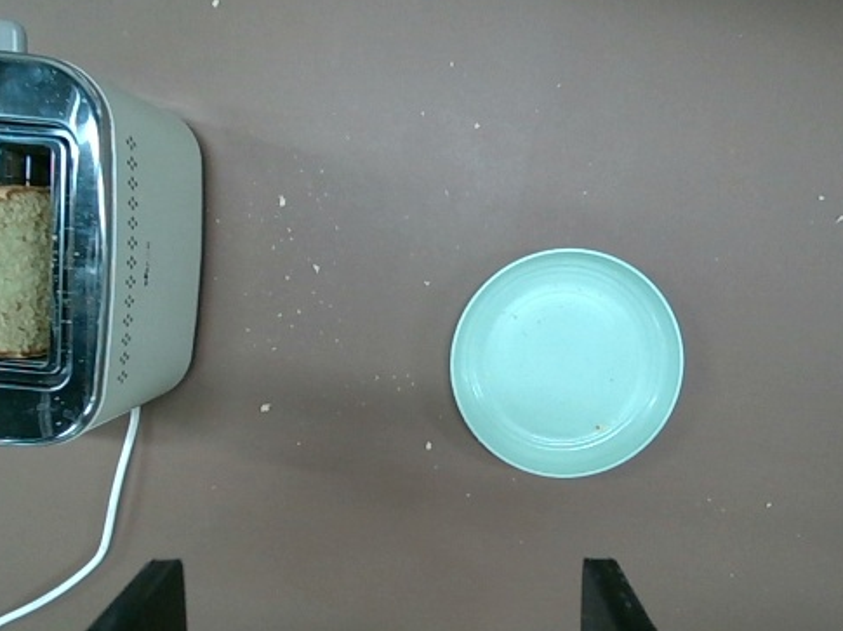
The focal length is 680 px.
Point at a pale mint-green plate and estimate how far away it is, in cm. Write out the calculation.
Location: (567, 362)
Edge pixels: (451, 363), (682, 363)
Span in the image = 682 - 451 = 231 px
True span ≈ 19.8 cm
Depth = focal length * true span / span in the image = 680 * 19.8 / 231 = 58.3 cm
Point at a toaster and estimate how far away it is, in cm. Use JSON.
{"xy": [14, 115], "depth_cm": 40.8}
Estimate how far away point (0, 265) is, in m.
0.399
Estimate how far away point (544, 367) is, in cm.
59.0
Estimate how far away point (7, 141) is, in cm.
41.2
